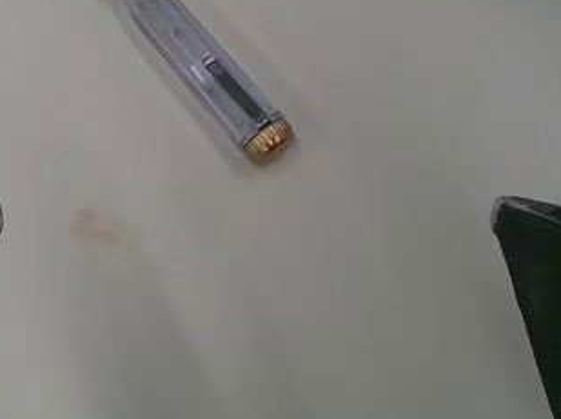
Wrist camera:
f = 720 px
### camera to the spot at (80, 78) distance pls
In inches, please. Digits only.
7.5

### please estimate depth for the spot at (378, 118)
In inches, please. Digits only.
7.4

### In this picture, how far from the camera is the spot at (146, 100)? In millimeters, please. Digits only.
188

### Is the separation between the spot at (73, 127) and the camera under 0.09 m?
no

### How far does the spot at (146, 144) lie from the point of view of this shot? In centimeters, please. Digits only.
18.5

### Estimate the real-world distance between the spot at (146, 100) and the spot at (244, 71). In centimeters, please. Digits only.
2.8

